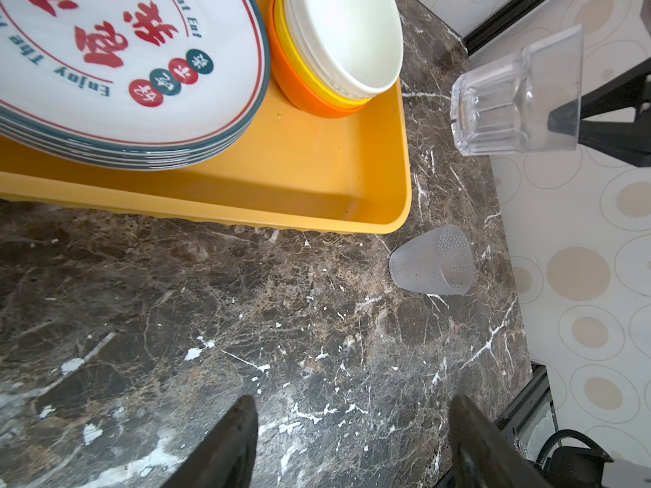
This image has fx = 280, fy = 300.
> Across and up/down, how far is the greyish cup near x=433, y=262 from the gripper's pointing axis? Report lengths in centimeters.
right 8.7, down 5.3
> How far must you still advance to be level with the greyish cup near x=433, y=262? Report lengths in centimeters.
19.7
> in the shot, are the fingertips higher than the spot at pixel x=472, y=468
yes
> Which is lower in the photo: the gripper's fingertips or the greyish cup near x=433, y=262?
the gripper's fingertips
